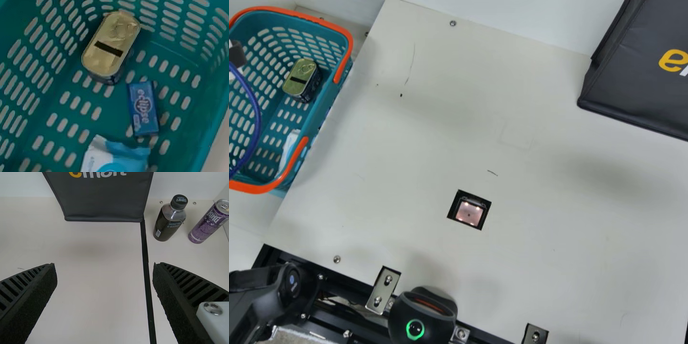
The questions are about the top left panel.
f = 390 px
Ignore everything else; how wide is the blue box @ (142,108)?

approximately 1.4 in

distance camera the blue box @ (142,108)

approximately 21.4 in

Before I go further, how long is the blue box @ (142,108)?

approximately 3.0 in

